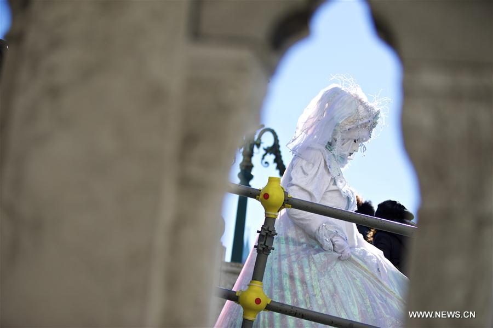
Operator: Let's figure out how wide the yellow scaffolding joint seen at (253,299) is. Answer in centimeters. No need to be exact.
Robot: It measures about 15 cm.
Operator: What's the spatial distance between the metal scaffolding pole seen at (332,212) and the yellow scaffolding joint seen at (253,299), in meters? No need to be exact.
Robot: The distance is about 0.51 m.
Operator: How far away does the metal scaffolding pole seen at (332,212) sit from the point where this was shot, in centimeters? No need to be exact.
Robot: 430 cm, roughly.
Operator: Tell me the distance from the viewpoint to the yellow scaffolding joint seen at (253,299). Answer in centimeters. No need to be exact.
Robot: Somewhere near 430 cm.
